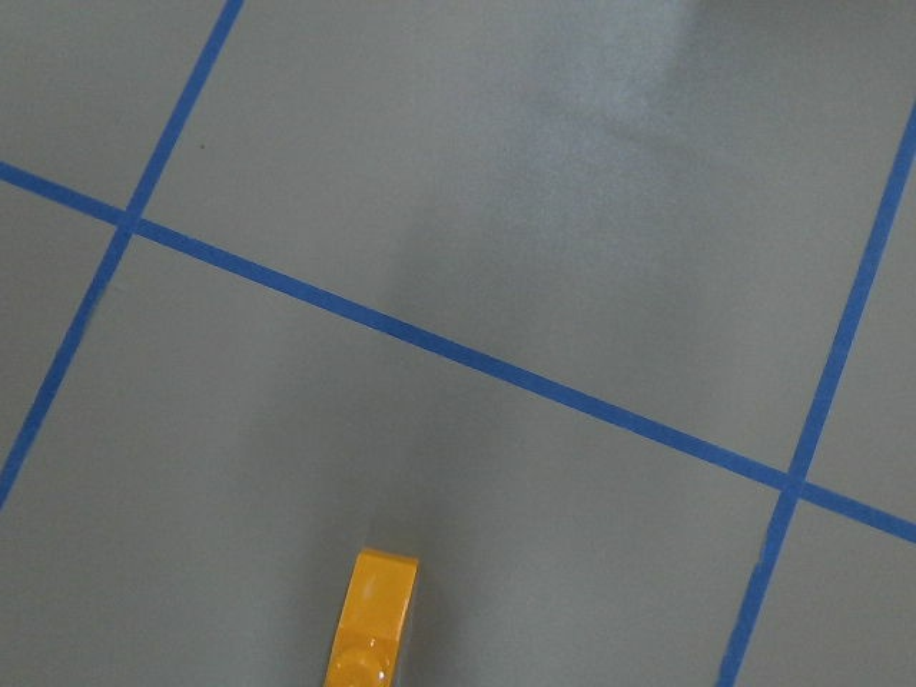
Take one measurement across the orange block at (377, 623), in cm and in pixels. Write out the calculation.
Physical size ≈ 3.1 cm
Edges: (340, 616), (402, 629)
Size in pixels = √((402 − 340)² + (629 − 616)²) = 63 px
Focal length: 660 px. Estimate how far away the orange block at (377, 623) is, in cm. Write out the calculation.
Depth = focal length × physical size / size in pixels = 660 × 3.1 / 63 = 32.5 cm
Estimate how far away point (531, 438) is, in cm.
36.5
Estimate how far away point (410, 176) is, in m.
0.382
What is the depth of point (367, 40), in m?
0.392
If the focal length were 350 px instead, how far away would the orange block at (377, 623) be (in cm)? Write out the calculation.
Depth = focal length × physical size / size in pixels = 350 × 3.1 / 63 = 17.2 cm
